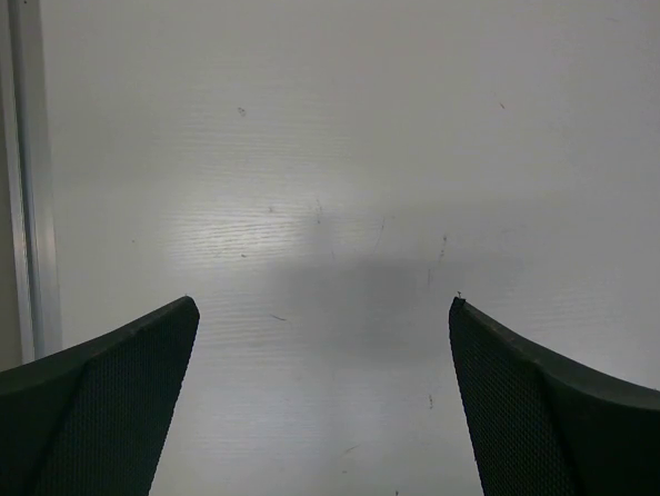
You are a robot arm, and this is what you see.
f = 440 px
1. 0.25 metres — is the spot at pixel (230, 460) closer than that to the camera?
no
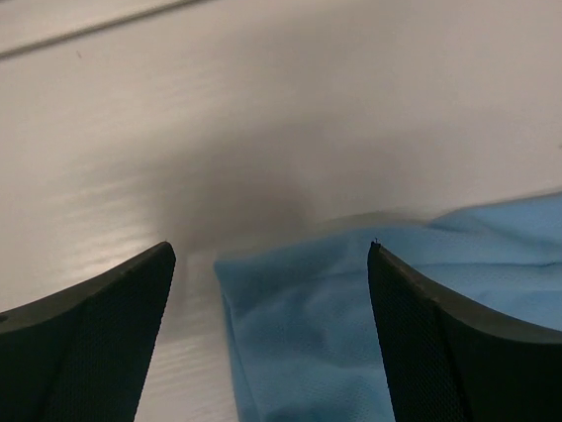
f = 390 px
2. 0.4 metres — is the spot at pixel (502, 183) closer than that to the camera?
yes
